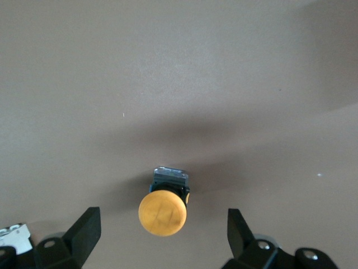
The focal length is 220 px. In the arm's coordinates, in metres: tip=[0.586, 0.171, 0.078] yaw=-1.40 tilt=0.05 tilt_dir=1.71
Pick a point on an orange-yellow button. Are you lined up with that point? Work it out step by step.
Orange-yellow button: at (162, 212)
Spot straight below the gripper: (167, 210)
Gap right in the picture ≈ -0.003 m
Gap up in the picture ≈ -0.001 m
Picture right, in the arm's axes = (cos(yaw), sin(yaw)) = (cos(-1.40), sin(-1.40)) = (0.170, -0.985)
Picture up, in the arm's axes = (-sin(yaw), cos(yaw)) = (0.985, 0.170)
Move = gap right × picture right + gap up × picture up = -0.003 × (0.170, -0.985) + (-0.001) × (0.985, 0.170) = (-0.001, 0.003) m
Goal = tip + move = (0.586, 0.171) + (-0.001, 0.003) = (0.585, 0.174) m
Length of the move = √((-0.001)² + 0.003²) = 0.003 m
Lined up (within 0.02 m)? 0.003 < 0.02, so yes
